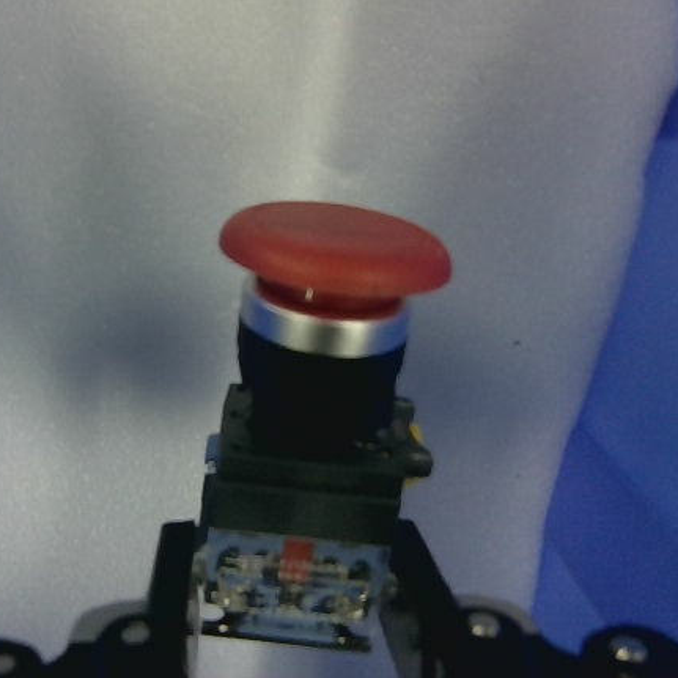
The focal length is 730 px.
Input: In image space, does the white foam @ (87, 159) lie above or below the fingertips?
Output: Above
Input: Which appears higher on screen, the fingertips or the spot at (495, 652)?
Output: The fingertips
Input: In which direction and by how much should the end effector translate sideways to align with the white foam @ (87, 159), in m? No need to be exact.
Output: 0.05 metres left
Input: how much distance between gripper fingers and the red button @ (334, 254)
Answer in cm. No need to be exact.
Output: About 7 centimetres
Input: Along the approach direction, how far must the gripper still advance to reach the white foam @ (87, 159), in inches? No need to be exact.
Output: About 1 inch
